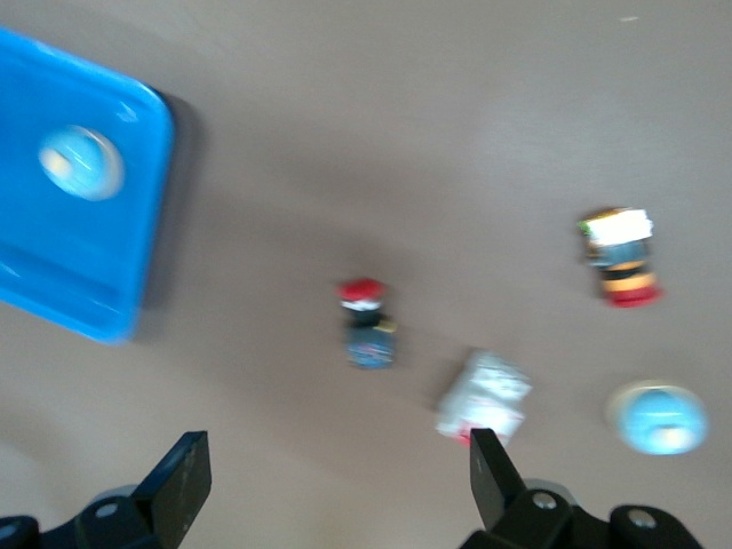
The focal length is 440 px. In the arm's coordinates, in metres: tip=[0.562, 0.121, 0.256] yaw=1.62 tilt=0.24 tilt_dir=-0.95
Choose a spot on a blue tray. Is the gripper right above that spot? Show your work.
Blue tray: at (74, 254)
Going straight down, the gripper lands at: (410, 274)
Gap right in the picture ≈ -0.360 m
Gap up in the picture ≈ 0.010 m
Picture right, in the arm's axes = (cos(yaw), sin(yaw)) = (cos(1.62), sin(1.62)) = (-0.049, 0.999)
Picture up, in the arm's axes = (-sin(yaw), cos(yaw)) = (-0.999, -0.049)
Move = gap right × picture right + gap up × picture up = -0.360 × (-0.049, 0.999) + 0.010 × (-0.999, -0.049) = (0.008, -0.360) m
Goal = tip + move = (0.562, 0.121) + (0.008, -0.360) = (0.570, -0.239) m
Distance to move = √(0.008² + (-0.360)²) = 0.360 m
Lined up (within 0.02 m)? 0.360 ≥ 0.02, so no
